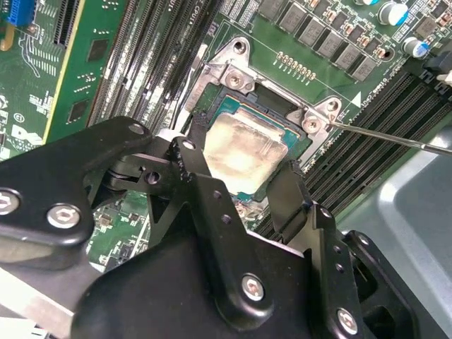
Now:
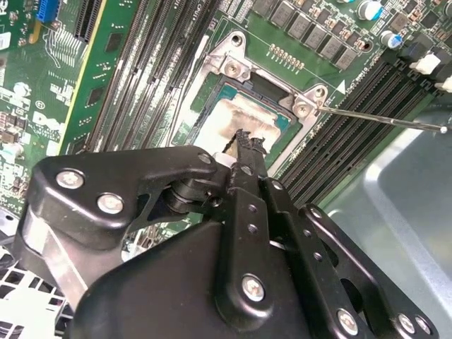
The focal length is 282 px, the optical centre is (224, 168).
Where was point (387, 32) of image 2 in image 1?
[411, 38]
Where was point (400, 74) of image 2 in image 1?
[424, 86]
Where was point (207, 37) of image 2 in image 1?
[206, 43]
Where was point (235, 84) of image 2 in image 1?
[237, 96]
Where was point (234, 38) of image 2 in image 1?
[236, 45]
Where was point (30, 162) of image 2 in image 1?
hidden
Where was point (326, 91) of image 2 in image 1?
[340, 104]
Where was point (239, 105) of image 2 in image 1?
[242, 120]
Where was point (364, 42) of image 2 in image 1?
[385, 50]
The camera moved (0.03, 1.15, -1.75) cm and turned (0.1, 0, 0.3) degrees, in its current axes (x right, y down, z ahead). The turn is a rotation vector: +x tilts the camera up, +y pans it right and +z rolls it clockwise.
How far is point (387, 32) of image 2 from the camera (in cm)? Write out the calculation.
Same point in image 1: (411, 38)
Lens distortion: small
Corrected for the turn = (411, 38) rotated by (-0.1, 0, -0.3) degrees = (410, 38)
Disparity in x = 410 − 387 = 23 px
Pixels from centre = 410 − 224 = 186 px
Depth = (focal length × move right − pixels from centre × move ahead) ÷ disparity = (282 × 0.03 − 186 × (-1.75)) ÷ 23 = (8.46 − (-325.5)) ÷ 23 = 333.96 ÷ 23 = 14.5 cm
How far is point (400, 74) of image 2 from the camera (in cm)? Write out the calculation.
Same point in image 1: (424, 86)
Lens distortion: small
Corrected for the turn = (424, 86) rotated by (-0.1, 0, -0.3) degrees = (423, 85)
Disparity in x = 423 − 400 = 23 px
Pixels from centre = 423 − 224 = 199 px
Depth = (focal length × move right − pixels from centre × move ahead) ÷ disparity = (282 × 0.03 − 199 × (-1.75)) ÷ 23 = (8.46 − (-348.25)) ÷ 23 = 356.71 ÷ 23 = 15.5 cm
